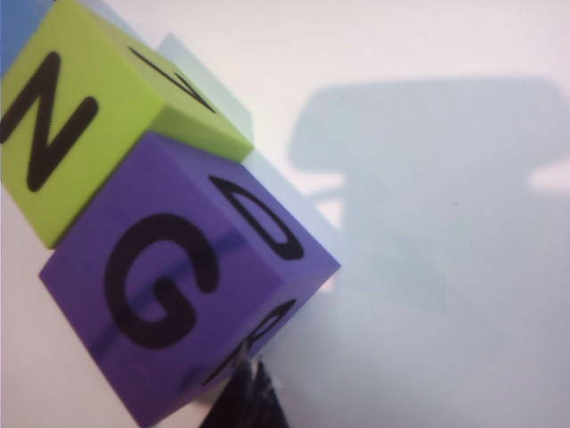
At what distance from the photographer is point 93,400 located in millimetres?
159

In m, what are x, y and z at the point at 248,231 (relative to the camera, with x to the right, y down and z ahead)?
(-0.009, 0.004, 0.085)

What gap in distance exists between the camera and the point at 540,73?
0.113 meters

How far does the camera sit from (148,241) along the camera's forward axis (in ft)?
0.290

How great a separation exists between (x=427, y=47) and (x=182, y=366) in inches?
4.37

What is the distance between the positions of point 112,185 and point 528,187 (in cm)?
10.8

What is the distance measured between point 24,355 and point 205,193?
0.145 metres

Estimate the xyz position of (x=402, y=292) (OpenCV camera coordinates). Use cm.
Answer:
(3.4, 2.4, 12.2)

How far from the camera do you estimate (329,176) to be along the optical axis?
0.132 meters

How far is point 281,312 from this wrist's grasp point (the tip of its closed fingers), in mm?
16

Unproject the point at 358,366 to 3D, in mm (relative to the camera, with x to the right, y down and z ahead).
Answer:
(21, 47, 125)

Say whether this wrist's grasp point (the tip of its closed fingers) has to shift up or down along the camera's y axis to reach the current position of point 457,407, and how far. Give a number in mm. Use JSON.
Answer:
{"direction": "down", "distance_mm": 18}

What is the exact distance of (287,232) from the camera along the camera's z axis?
0.361ft

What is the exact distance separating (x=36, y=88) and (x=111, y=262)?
0.050m

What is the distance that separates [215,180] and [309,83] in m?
0.057

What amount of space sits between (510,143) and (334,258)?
0.199 feet

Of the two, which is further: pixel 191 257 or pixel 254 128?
pixel 254 128

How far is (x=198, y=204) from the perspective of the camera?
0.085m

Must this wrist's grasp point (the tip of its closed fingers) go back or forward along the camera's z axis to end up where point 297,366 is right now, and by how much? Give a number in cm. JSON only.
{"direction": "forward", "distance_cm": 3.6}

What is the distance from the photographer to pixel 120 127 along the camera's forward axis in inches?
3.63

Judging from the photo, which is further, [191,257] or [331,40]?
[331,40]

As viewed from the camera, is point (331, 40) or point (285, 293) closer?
point (285, 293)

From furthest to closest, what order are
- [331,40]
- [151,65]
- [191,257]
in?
[331,40]
[151,65]
[191,257]

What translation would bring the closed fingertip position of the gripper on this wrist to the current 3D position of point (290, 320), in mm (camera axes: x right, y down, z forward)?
(9, -2, 38)

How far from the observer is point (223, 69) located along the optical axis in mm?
147

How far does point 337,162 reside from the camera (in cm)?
13.1

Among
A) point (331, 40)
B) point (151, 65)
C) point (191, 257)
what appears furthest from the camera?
point (331, 40)
